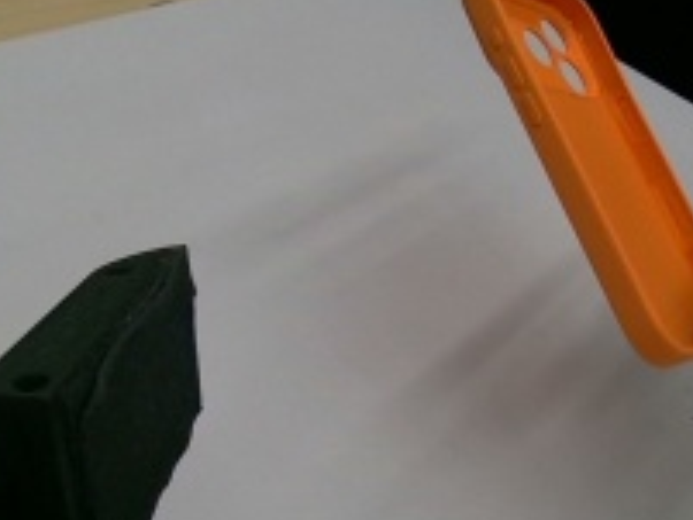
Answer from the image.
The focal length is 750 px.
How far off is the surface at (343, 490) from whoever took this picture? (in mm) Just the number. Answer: 260
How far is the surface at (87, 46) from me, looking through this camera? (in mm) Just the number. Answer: 431
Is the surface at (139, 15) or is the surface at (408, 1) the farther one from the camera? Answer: surface at (408, 1)
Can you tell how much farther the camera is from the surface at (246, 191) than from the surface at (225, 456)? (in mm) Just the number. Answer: 107
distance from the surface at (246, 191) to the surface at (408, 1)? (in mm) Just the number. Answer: 271
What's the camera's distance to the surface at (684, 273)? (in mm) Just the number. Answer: 262
